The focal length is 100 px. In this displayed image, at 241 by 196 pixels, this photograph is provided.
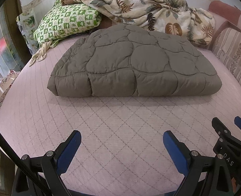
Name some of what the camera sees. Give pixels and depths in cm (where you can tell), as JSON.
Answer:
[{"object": "pink quilted bed", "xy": [116, 127], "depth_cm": 21.5}, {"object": "green checked pillow", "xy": [68, 26], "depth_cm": 43.9}, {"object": "beige cloth", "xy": [39, 54], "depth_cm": 46.5}, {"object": "grey-brown quilted puffy garment", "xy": [132, 64], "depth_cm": 20.4}, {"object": "leaf-print blanket", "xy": [150, 11]}]

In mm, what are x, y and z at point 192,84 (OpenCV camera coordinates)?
(173, -33, 205)

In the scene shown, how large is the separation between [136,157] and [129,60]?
0.655 feet

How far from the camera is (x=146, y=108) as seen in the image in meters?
0.242

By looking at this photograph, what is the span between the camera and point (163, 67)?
0.674ft

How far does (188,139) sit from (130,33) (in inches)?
12.84

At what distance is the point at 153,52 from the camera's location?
0.225 meters

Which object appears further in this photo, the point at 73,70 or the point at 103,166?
the point at 73,70

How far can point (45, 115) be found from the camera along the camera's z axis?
23.4 centimetres

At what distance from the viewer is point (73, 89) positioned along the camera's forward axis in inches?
8.66

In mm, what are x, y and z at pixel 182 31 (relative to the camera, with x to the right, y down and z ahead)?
(372, -406, 442)

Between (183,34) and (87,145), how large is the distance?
0.710 metres

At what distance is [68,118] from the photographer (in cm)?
23.0

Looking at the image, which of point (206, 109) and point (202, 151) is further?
point (206, 109)

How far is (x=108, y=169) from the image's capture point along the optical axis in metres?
0.162

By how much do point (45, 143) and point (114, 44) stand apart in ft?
1.000

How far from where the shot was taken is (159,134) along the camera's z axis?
19.9 centimetres
